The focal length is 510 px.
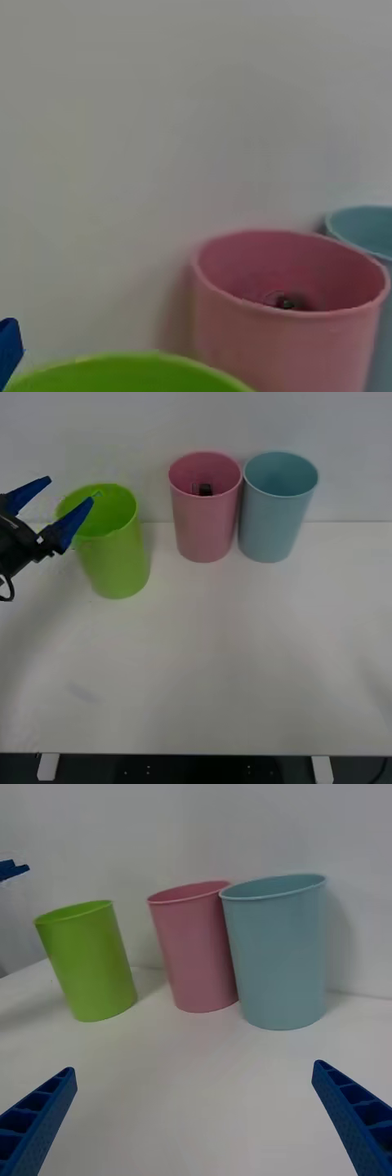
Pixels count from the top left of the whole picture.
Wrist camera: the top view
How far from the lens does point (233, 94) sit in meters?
0.456

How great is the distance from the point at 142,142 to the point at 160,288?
0.137 meters

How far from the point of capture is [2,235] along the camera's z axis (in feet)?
1.221

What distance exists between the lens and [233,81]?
452 millimetres

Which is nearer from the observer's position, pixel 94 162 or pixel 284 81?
pixel 94 162

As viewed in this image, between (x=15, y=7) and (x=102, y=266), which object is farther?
(x=102, y=266)

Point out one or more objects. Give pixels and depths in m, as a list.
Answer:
- pink bin (288, 352): 0.365 m

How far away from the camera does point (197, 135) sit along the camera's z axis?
44.5cm

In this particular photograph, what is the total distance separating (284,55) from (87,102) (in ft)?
0.654

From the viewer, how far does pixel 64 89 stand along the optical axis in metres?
0.370

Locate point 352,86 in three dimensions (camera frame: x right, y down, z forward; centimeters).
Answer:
(16.8, -11.8, 54.0)

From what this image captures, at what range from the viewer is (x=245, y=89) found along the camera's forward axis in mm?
462

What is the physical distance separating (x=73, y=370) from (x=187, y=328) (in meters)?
0.217

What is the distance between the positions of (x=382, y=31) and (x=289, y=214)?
22.4 centimetres

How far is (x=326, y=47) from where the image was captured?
50.4 cm

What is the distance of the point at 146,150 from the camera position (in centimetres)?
42.1

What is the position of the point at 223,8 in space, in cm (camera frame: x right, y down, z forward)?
(2.3, -15.8, 42.6)
